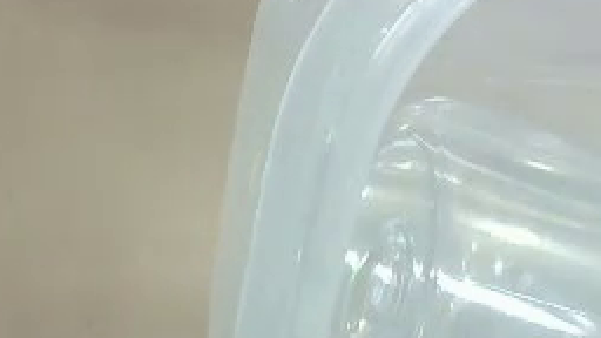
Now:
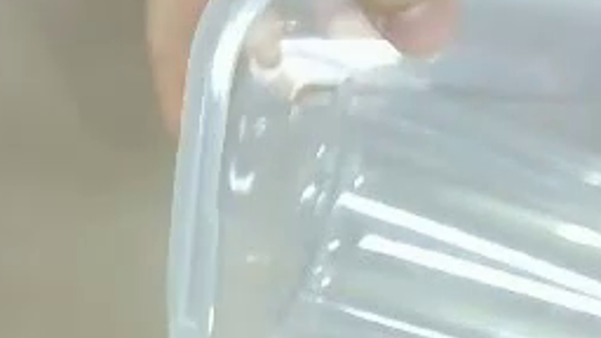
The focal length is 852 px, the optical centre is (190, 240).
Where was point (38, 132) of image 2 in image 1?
out of view
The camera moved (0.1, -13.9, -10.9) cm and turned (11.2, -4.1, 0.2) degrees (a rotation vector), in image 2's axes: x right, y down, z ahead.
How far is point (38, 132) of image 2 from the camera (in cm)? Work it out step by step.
In image 1: out of view, so can't triangulate
Depth by eye ≈ 37.4 cm
